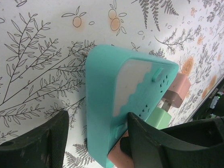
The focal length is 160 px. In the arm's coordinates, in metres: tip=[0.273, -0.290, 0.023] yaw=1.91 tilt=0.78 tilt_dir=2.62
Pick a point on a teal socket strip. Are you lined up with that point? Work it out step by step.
Teal socket strip: at (129, 90)
Going straight down, the gripper lands at: (96, 114)
Offset right in the picture ≈ 0.015 m
Offset up in the picture ≈ 0.029 m
Picture right, in the arm's axes = (cos(yaw), sin(yaw)) = (cos(1.91), sin(1.91)) = (-0.333, 0.943)
Picture up, in the arm's axes = (-sin(yaw), cos(yaw)) = (-0.943, -0.333)
Move = offset right · picture right + offset up · picture up = 0.015 · (-0.333, 0.943) + 0.029 · (-0.943, -0.333) = (-0.032, 0.004) m
New position = tip + move = (0.273, -0.290) + (-0.032, 0.004) = (0.241, -0.286) m
Distance to move = √((-0.032)² + 0.004²) = 0.032 m
Lined up (within 0.02 m)? 0.032 ≥ 0.02, so no
